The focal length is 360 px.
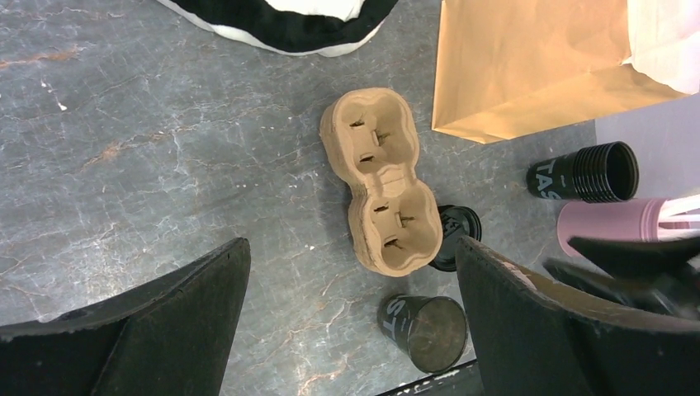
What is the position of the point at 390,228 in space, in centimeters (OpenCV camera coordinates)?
(4.3, 3.8, 45.3)

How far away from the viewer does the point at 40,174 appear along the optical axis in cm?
33.0

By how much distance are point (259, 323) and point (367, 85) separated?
336 mm

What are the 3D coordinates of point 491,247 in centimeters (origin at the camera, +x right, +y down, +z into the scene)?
(22.1, 7.8, 58.0)

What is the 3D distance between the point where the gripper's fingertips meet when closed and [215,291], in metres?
0.057

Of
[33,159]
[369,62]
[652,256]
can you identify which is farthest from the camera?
[369,62]

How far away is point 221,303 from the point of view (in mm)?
116

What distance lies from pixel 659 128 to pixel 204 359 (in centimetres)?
85.4

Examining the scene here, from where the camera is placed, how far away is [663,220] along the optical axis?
57.1 centimetres

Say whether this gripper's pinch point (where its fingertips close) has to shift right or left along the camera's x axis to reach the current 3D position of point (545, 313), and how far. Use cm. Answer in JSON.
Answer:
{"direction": "right", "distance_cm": 4.4}

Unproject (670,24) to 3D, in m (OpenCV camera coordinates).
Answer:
(0.283, -0.157, 0.319)

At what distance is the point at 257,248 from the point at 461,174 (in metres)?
0.327

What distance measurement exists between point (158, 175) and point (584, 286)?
0.431 meters

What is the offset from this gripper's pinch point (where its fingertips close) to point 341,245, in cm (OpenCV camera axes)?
(-1.7, 4.1, 31.3)

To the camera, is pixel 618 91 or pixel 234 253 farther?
pixel 618 91

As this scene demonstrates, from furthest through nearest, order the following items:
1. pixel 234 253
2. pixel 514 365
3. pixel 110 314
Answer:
1. pixel 234 253
2. pixel 514 365
3. pixel 110 314

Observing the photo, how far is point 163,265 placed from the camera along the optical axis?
372mm

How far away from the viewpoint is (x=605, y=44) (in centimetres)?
30.9

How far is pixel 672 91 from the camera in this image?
1.088ft

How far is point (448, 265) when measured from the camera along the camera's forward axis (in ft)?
1.660

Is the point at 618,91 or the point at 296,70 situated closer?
the point at 618,91

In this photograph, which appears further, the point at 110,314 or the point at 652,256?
the point at 652,256

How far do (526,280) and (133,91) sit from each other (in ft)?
1.341

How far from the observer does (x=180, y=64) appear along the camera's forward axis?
15.25 inches

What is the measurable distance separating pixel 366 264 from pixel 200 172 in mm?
213

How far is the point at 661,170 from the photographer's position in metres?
0.671

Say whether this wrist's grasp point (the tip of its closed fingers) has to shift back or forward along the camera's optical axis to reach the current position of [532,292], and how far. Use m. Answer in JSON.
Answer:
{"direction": "back", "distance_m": 0.062}
